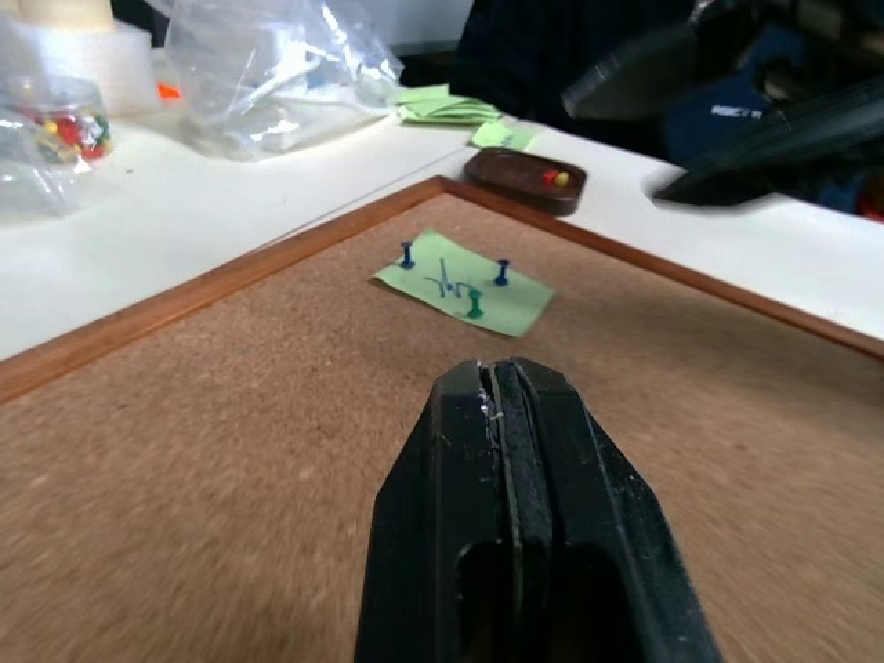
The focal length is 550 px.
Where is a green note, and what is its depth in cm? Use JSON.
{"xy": [464, 283], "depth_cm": 27.0}
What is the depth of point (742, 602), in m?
0.151
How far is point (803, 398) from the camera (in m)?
0.235
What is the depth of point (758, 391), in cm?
23.4
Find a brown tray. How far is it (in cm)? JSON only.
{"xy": [526, 178], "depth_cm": 42.0}
